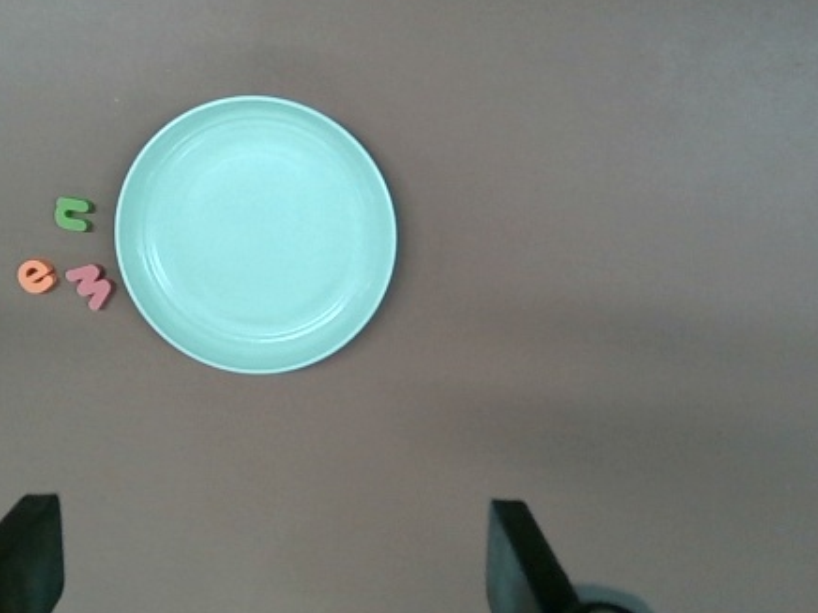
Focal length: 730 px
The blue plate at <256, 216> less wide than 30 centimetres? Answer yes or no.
Yes
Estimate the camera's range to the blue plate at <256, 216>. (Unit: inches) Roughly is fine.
Around 21 inches
